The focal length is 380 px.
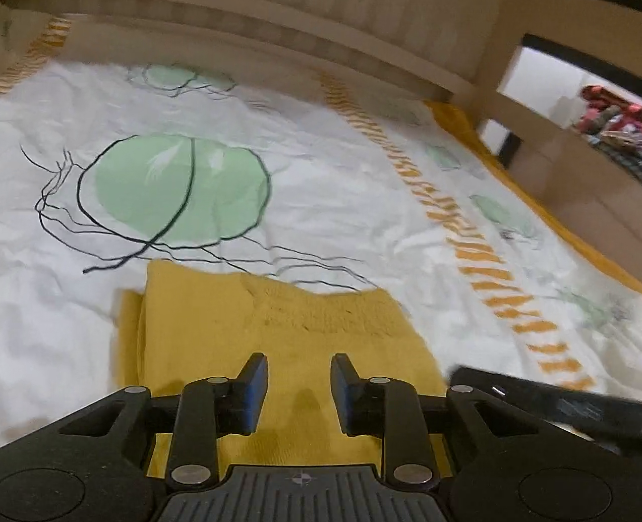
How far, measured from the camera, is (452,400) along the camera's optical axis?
0.09m

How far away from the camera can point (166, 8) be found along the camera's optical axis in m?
0.92

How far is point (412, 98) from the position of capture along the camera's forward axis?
1231 mm

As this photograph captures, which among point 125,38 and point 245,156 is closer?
point 245,156

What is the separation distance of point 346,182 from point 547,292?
14.08 inches

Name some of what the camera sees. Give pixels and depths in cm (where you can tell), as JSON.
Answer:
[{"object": "bed sheet", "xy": [28, 294], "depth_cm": 20.7}, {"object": "wooden panel wall", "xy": [255, 17], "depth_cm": 99.4}, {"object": "yellow knitted garment", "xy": [265, 325]}]

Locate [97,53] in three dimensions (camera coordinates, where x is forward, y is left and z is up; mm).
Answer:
(751, 578, 559)

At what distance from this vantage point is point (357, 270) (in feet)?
1.24

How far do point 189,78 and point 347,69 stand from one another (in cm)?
63.0

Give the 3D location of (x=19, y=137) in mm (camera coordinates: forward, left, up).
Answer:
(359, 397, 171)

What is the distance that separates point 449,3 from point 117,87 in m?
1.17

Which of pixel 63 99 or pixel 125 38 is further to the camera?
pixel 125 38

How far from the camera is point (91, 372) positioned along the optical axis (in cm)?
18.7

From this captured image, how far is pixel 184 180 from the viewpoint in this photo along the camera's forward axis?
0.42m

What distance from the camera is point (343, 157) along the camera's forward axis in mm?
630

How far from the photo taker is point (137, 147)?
1.410 ft

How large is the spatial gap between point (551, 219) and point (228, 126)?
77.8 centimetres
